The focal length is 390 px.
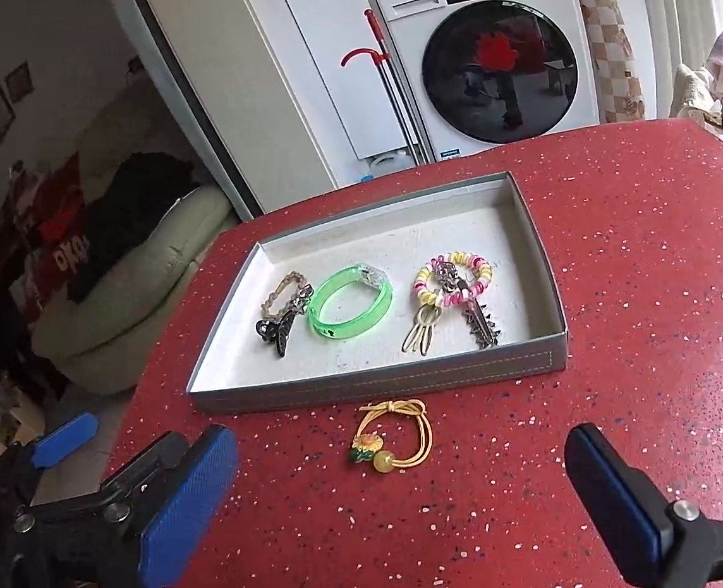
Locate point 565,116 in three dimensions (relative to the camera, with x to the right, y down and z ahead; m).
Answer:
(0.653, -0.601, 1.060)

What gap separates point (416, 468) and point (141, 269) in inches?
39.92

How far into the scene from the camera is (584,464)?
86mm

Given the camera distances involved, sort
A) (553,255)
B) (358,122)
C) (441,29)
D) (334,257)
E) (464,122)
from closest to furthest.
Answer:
(553,255) < (334,257) < (441,29) < (464,122) < (358,122)

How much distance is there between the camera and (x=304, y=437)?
0.263 metres

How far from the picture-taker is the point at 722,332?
174 mm

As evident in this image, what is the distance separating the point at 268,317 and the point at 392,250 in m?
0.137

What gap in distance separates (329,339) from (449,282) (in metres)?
0.108

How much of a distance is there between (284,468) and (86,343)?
4.094ft

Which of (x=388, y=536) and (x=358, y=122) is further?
(x=358, y=122)

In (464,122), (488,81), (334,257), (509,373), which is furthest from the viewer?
(464,122)

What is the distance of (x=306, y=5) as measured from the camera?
0.980m

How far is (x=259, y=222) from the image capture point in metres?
0.588

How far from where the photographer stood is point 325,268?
0.404 meters

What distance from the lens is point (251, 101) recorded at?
93.9 centimetres

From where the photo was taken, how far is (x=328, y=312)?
0.347 meters

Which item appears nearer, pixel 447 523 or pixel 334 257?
pixel 447 523

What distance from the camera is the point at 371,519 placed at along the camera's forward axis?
0.199 meters

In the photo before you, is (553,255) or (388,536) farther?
(553,255)

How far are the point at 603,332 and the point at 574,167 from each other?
0.782 feet

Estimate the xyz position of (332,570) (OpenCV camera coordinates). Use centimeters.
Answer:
(-2.1, 15.8, 18.3)

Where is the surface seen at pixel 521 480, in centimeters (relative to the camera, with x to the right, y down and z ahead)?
(8.5, 10.1, 18.1)

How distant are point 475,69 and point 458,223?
94.2 centimetres
